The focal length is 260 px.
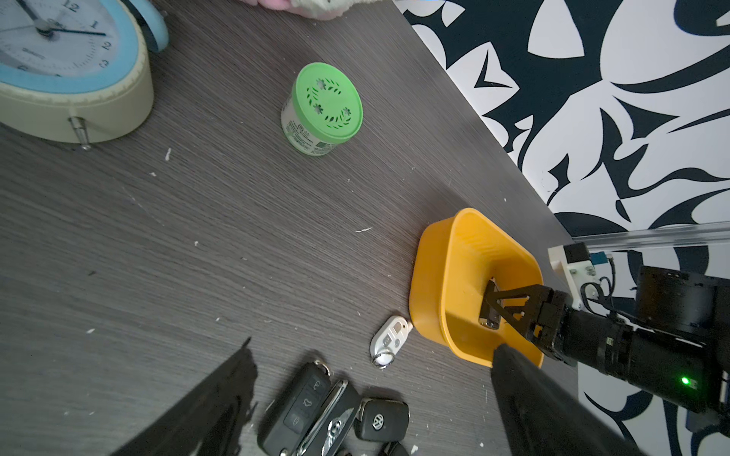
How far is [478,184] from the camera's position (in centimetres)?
47.2

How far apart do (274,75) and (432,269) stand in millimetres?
257

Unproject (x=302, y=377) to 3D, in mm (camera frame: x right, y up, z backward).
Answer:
(-59, -126, -219)

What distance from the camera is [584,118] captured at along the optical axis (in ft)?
1.623

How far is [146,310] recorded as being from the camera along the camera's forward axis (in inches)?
6.96

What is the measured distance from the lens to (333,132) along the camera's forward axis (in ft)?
0.760

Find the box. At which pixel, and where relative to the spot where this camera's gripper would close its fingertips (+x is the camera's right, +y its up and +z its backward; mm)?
(430,284), offset (67, -16, -187)

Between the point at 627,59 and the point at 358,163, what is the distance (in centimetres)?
47.0

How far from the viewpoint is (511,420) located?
0.075 meters

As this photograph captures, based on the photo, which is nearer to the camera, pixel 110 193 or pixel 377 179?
pixel 110 193

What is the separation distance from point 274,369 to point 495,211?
0.446m

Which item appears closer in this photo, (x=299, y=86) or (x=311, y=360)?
(x=299, y=86)

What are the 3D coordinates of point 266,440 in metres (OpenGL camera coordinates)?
(-0.080, -0.157, -0.194)

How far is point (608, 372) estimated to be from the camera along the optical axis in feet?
0.879

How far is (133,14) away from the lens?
167mm

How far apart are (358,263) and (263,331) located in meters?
0.112

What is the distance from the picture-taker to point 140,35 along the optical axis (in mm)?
158
